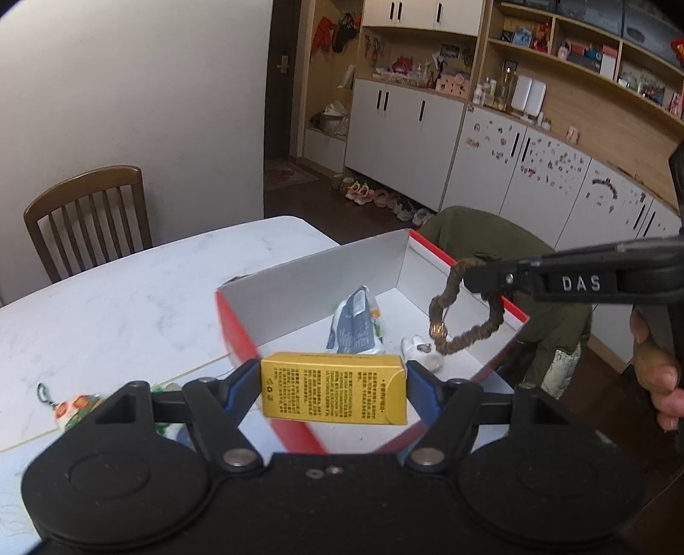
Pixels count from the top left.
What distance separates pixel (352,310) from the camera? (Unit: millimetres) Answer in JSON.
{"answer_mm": 382}
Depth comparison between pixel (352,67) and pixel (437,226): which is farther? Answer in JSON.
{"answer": "pixel (352,67)"}
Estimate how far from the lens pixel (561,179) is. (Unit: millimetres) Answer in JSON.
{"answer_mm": 1294}
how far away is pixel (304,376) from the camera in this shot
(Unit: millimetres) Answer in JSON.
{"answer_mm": 143}
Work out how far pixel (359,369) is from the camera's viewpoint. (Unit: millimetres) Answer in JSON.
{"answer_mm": 140}
